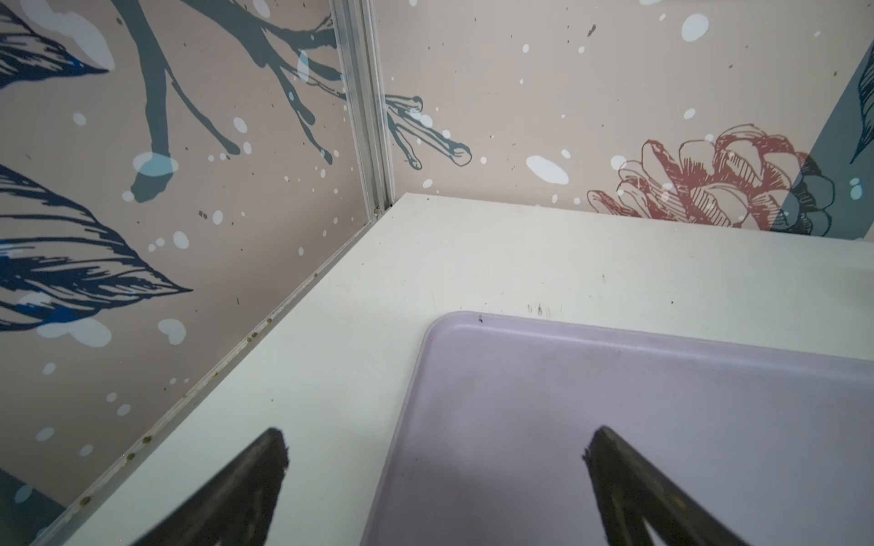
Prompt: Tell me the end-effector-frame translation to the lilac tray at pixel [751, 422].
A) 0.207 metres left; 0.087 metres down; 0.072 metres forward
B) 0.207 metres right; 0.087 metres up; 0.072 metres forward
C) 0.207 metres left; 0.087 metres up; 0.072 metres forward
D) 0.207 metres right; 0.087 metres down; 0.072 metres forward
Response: D)

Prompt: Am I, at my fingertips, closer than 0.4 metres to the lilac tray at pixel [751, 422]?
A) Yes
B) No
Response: A)

